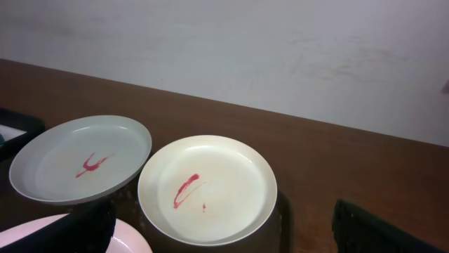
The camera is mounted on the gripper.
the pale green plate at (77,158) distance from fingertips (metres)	0.350
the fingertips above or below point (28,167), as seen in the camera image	below
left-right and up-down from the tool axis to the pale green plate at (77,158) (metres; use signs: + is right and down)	[-0.232, 0.125]
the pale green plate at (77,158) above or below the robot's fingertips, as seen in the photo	above
